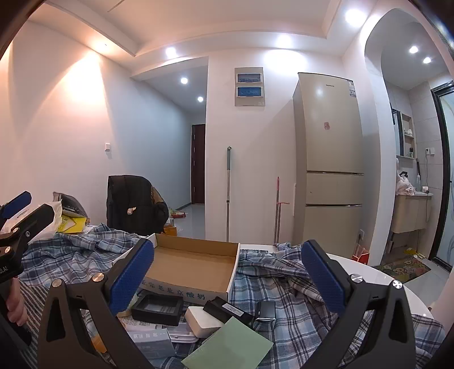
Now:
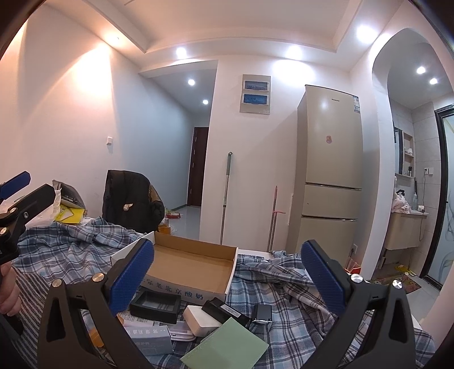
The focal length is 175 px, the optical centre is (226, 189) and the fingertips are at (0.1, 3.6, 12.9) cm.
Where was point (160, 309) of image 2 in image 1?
[162, 312]
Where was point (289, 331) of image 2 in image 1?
[295, 327]
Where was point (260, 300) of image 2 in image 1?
[264, 296]
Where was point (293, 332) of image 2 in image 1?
[299, 328]
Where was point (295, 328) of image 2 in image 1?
[301, 324]
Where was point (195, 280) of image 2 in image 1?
[197, 280]
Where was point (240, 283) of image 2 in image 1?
[244, 279]
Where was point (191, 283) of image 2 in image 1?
[193, 283]
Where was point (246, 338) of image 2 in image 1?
[250, 338]
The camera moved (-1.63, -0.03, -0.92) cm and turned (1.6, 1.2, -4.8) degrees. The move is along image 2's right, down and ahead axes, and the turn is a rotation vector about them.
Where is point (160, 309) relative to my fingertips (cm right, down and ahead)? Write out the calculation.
In image 1: (162, 312)
Lens distortion: too large to triangulate
Depth by eye ≈ 18.6 cm
Right of the camera ≈ -9.1 cm
Down from the camera ≈ 16.6 cm
From the fingertips = (right, down, depth) - fingertips = (-9.1, 16.6, 18.6) - (0.1, 3.6, 12.9) = (-9.2, 13.0, 5.7) cm
Would closing now pinch that exact spot? no
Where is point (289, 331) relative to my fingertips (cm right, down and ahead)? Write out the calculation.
In image 1: (295, 327)
Lens distortion: too large to triangulate
Depth by eye ≈ 19.0 cm
Right of the camera ≈ 9.8 cm
Down from the camera ≈ 21.9 cm
From the fingertips = (right, down, depth) - fingertips = (9.8, 21.9, 19.0) - (0.1, 3.6, 12.9) = (9.7, 18.3, 6.1) cm
Would closing now pinch that exact spot? no
